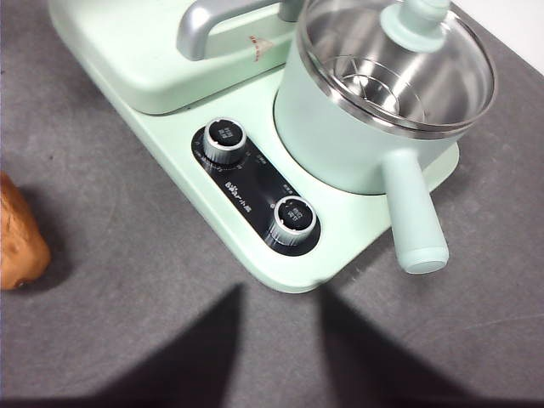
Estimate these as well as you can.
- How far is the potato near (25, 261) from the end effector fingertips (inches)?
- 9 inches
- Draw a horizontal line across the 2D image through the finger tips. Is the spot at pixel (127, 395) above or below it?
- below
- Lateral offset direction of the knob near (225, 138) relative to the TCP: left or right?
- left
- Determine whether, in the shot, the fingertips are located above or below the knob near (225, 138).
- below
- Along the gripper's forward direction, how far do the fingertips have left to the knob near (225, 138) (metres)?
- 0.20 metres
